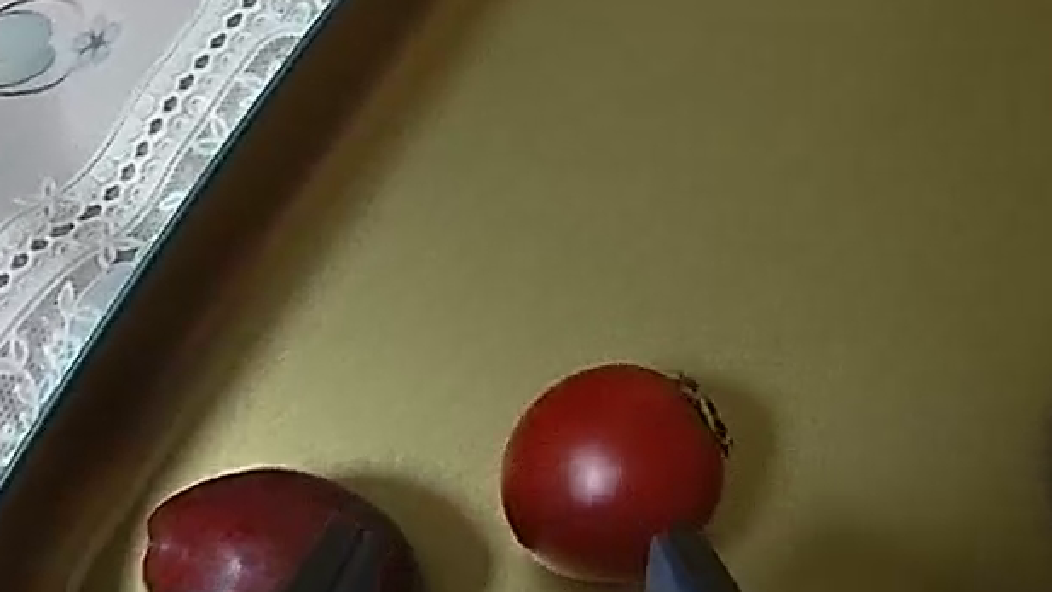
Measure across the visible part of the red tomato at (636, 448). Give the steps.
True size ≈ 3.6 cm
Edges: (521, 544), (702, 394)
Size in the image = √((702 − 521)² + (544 − 394)²) = 235 px
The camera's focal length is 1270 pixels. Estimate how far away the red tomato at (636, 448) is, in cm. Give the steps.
Depth = focal length × true size ÷ size in the image = 1270 × 3.6 ÷ 235 = 19.5 cm
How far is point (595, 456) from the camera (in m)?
0.188
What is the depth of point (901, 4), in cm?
24.5
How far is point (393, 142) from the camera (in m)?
0.234
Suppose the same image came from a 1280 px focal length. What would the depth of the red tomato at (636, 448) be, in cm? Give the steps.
Depth = focal length × true size ÷ size in the image = 1280 × 3.6 ÷ 235 = 19.6 cm
